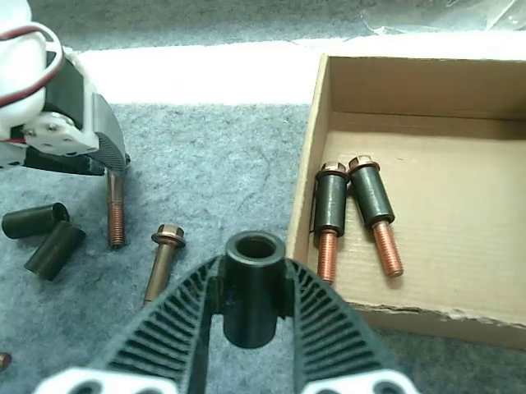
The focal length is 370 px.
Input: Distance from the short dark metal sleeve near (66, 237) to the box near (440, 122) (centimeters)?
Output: It's about 25.7 centimeters.
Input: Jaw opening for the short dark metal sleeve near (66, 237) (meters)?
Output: 0.018 meters, roughly.
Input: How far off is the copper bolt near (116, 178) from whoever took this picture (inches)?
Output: Its depth is about 9.8 inches.
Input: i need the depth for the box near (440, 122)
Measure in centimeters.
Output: Around 25.9 centimeters.
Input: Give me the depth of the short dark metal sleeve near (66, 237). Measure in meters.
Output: Its depth is about 0.229 meters.
